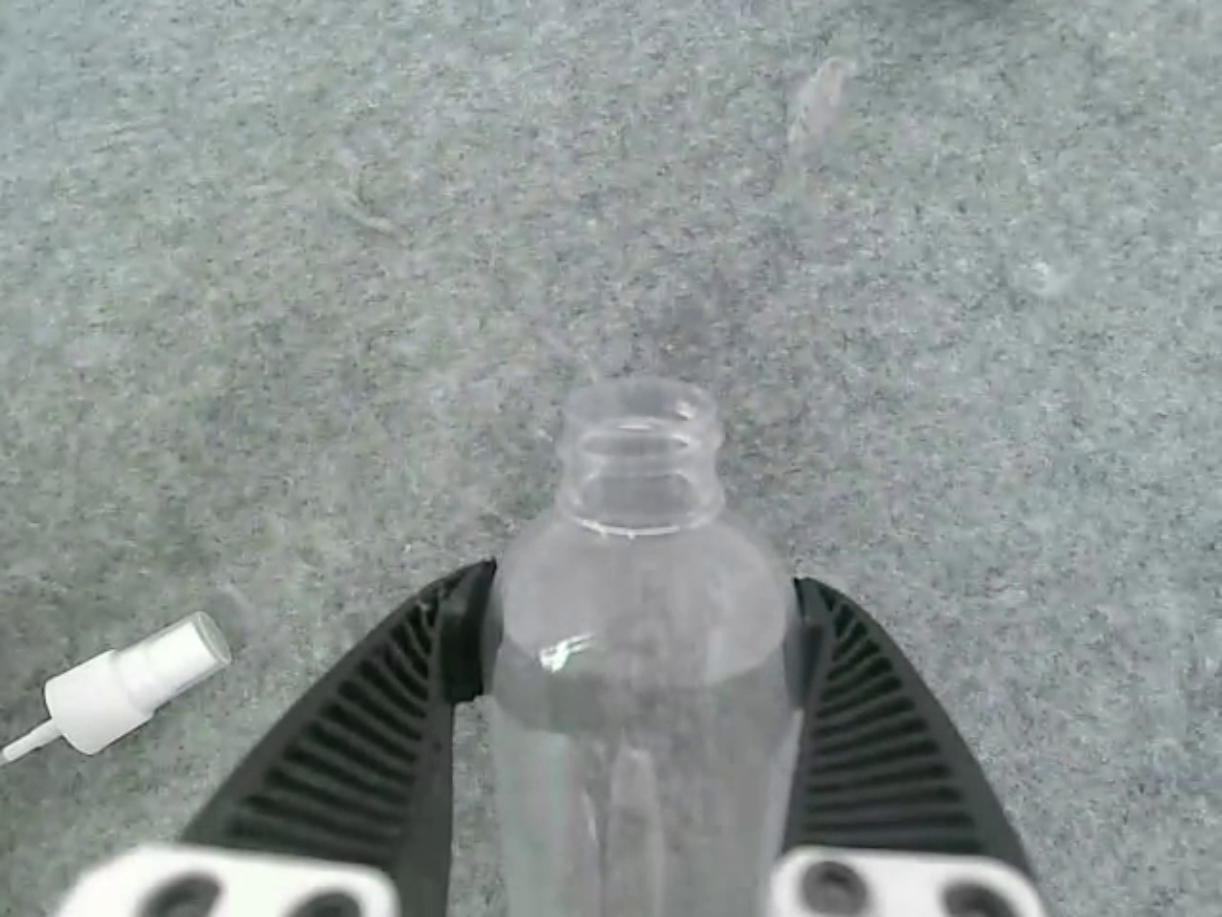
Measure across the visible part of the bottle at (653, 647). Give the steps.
True span ≈ 4.3 cm
Endpoints: (487, 647), (785, 647)
Span in the image = 785 - 487 = 298 px
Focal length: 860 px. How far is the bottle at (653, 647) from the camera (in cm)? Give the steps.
Distance from the camera = focal length * true span / span in the image = 860 * 4.3 / 298 = 12.4 cm
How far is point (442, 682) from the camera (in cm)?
10.9
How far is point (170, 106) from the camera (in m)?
0.335
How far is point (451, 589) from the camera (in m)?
0.127
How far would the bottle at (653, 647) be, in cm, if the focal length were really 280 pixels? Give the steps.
Distance from the camera = focal length * true span / span in the image = 280 * 4.3 / 298 = 4.0 cm
